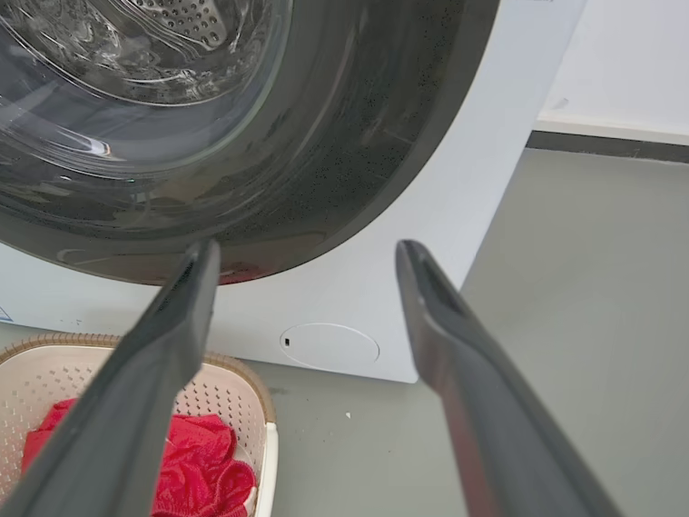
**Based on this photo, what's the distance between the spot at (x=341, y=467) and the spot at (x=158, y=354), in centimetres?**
The distance is about 51.6 cm.

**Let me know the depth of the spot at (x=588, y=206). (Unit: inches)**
About 34.7 in from the camera.

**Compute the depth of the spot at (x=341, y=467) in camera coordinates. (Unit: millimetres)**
540 mm.

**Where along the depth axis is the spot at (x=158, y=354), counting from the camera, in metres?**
Estimated at 0.077 m.

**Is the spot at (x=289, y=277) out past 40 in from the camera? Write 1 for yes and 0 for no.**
0

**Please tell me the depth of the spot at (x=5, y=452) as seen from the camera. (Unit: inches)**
Approximately 17.5 in.

